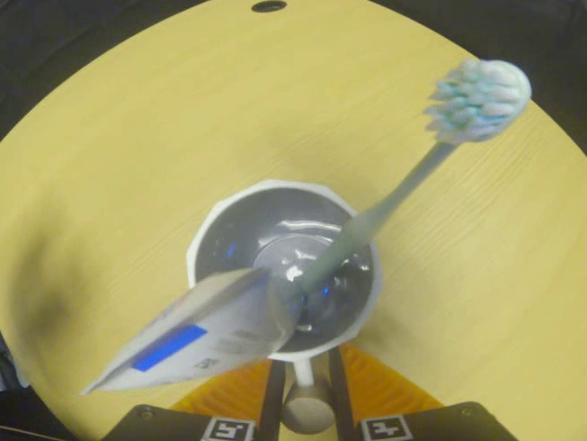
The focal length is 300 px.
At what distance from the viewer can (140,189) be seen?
250mm

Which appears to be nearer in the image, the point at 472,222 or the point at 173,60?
the point at 472,222

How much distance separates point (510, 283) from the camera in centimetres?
19.1

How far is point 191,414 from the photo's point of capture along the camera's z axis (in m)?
0.07

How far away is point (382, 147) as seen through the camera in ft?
0.81

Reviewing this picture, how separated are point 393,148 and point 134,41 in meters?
0.46

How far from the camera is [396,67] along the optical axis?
28.3 cm

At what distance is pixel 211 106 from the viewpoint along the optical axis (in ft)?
0.90

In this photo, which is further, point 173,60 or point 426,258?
point 173,60

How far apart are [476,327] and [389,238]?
10.9cm

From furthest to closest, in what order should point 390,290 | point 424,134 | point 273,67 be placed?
1. point 273,67
2. point 424,134
3. point 390,290

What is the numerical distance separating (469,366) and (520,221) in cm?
14.8

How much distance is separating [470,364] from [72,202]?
41.6 centimetres

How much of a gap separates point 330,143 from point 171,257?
17.1 cm

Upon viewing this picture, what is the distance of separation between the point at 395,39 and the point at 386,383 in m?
0.41

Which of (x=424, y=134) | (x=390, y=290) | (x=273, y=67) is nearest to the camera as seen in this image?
(x=390, y=290)

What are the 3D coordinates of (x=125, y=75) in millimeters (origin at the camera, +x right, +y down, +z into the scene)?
(-232, -234, 317)

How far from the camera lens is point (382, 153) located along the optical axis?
0.24 metres

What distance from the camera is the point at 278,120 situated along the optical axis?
259 millimetres

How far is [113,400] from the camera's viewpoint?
0.610 ft

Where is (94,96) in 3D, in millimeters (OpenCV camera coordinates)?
(-277, -203, 312)

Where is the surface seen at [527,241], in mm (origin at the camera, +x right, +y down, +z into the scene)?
(204, 16, 201)
